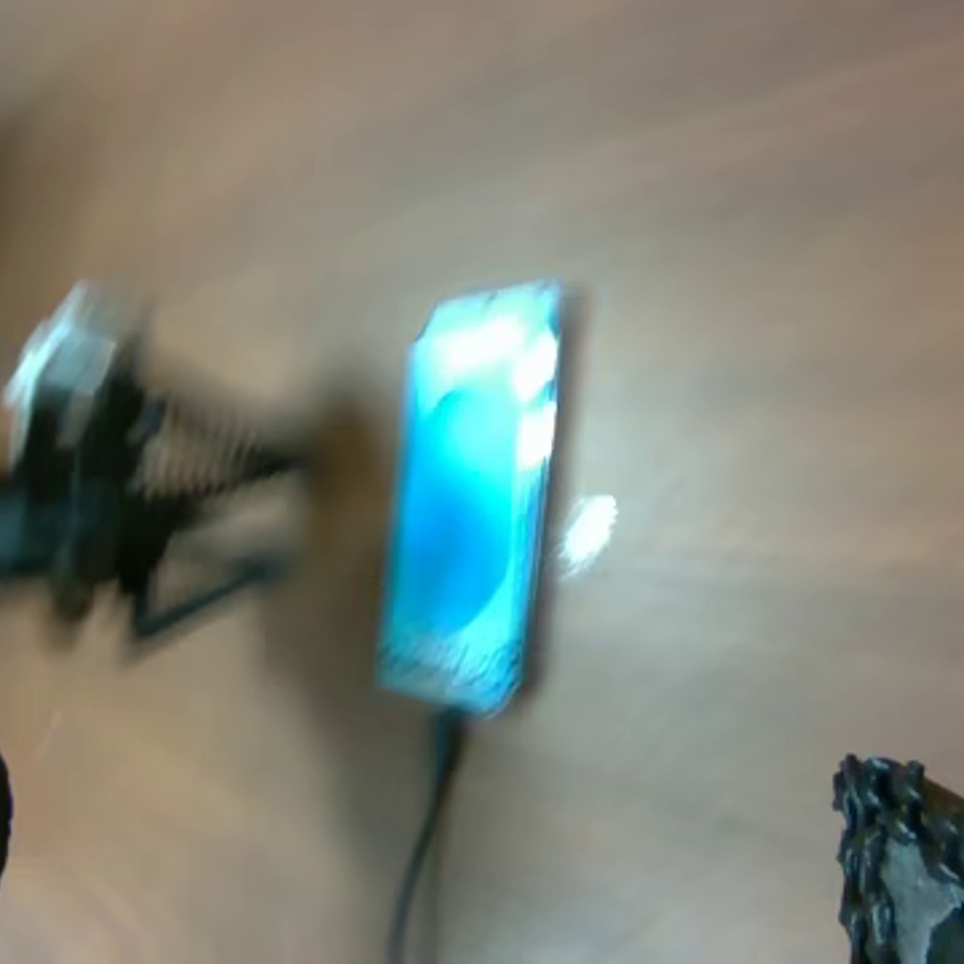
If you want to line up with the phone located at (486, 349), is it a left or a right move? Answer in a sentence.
The answer is right.
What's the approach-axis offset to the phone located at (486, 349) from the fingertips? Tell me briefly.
0.245 m.
